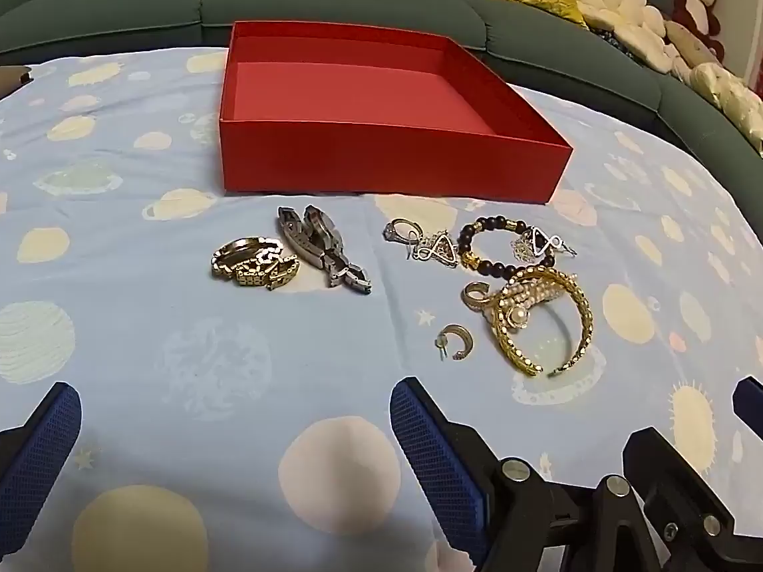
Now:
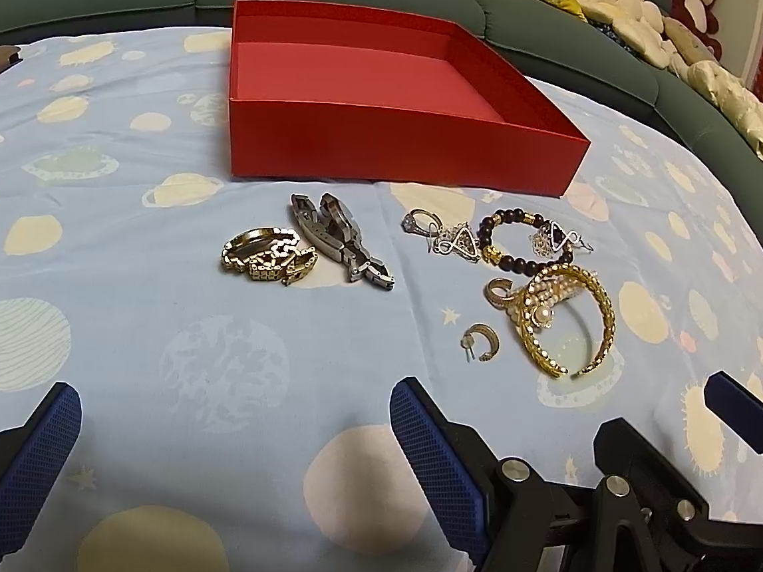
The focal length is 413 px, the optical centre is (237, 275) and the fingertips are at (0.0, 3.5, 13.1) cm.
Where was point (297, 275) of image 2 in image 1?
[281, 280]
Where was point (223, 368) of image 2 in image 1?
[211, 364]
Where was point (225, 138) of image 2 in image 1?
[219, 155]
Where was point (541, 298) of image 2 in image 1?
[518, 300]
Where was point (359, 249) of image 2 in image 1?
[339, 256]
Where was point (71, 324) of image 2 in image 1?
[76, 325]
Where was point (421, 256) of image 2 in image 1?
[400, 262]
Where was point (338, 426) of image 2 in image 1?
[315, 417]
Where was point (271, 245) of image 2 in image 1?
[257, 253]
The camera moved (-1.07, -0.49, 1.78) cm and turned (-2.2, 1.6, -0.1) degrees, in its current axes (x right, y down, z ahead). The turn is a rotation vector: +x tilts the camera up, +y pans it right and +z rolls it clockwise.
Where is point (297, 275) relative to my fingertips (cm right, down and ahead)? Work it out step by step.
Same point in image 1: (281, 280)
Lens distortion: small
Without the rotation = (281, 280) rotated by (2.2, -1.6, 0.1) degrees = (269, 264)
Shift in x = 269 - 297 = -28 px
Pixels from centre = 269 - 237 = 32 px
Depth = (focal length · move right - pixels from centre · move ahead) / shift = (413 · (-1.07) - 32 · 1.78) / (-28) = (-441.91 - 56.96) / (-28) = -498.87 / (-28) = 17.8 cm
Right of the camera = (x - centre x) · depth / focal length = (297 - 237) · 17.8 / 413 = 2.6 cm
Down from the camera = (y - centre y) · depth / focal length = (275 - 275) · 17.8 / 413 = 0.0 cm
Offset = (right, down, depth) - fingertips = (2.6, 0.0, 17.8) - (0.0, 3.5, 13.1) = (2.6, -3.5, 4.7) cm
Would the fingertips close on that exact spot? no
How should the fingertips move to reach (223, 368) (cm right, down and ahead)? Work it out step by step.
Same point in image 1: (211, 364)
Lens distortion: small
Without the rotation = (211, 364) rotated by (2.2, -1.6, 0.1) degrees = (199, 348)
Shift in x = 199 - 223 = -24 px
Pixels from centre = 199 - 237 = -38 px
Depth = (focal length · move right - pixels from centre · move ahead) / shift = (413 · (-1.07) - (-38) · 1.78) / (-24) = (-441.91 - (-67.64)) / (-24) = -374.27 / (-24) = 15.6 cm
Right of the camera = (x - centre x) · depth / focal length = (223 - 237) · 15.6 / 413 = -0.5 cm
Down from the camera = (y - centre y) · depth / focal length = (368 - 275) · 15.6 / 413 = 3.5 cm
Offset = (right, down, depth) - fingertips = (-0.5, 3.5, 15.6) - (0.0, 3.5, 13.1) = (-0.5, 0.0, 2.5) cm
Would the fingertips close on that exact spot? no
